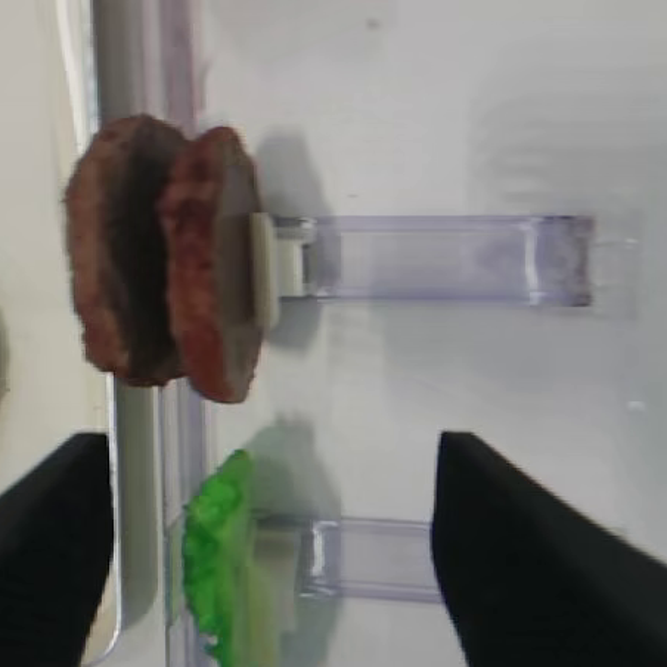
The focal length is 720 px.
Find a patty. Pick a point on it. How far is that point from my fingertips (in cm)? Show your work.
Where the fingertips would meet: pixel (271, 479), depth ≈ 12.2 cm
Patty: pixel (120, 176), depth ≈ 21.3 cm
Forward = object depth − fingertip depth = 21.3 − 12.2 = 9.1 cm
Right of the fingertips ≈ -4.5 cm
Down from the fingertips ≈ -7.1 cm
Straight-line distance = √(forward² + right² + down²) = √(9.1² + (-4.5)² + (-7.1)²) = 12.4 cm
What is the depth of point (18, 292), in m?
0.306
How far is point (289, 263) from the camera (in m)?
0.247
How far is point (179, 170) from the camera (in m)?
0.204
